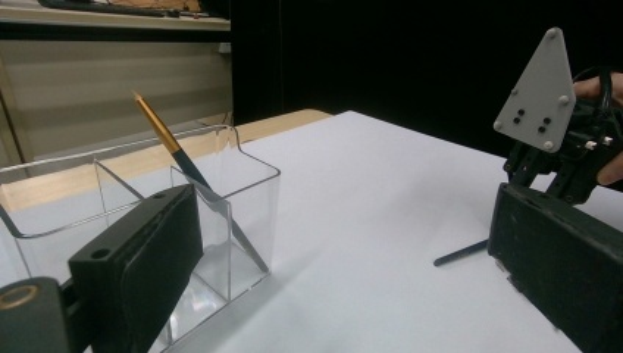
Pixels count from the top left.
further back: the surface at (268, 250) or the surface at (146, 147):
The surface at (268, 250)
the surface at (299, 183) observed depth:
14.6in
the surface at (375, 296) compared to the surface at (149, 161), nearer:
The surface at (149, 161)
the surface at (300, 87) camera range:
61.8in
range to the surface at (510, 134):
10.6in
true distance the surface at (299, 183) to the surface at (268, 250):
6.1in
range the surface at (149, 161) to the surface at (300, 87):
57.0in
